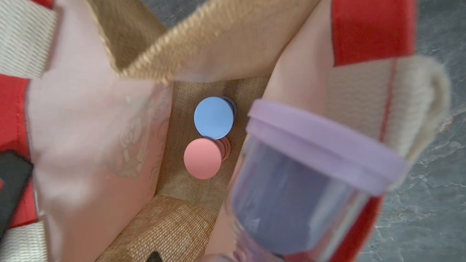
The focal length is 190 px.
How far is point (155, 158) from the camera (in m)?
0.273
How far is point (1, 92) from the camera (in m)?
0.100
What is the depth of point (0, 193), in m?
0.101
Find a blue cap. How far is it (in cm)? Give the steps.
Position in the image: (219, 128)
Edges: (194, 112), (233, 122)
Apparent size = sqrt((233 - 194)^2 + (122 - 112)^2) = 40 px
Actual size: about 4.2 cm
Depth = focal length * actual size / apparent size = 190 * 4.2 / 40 = 19.9 cm
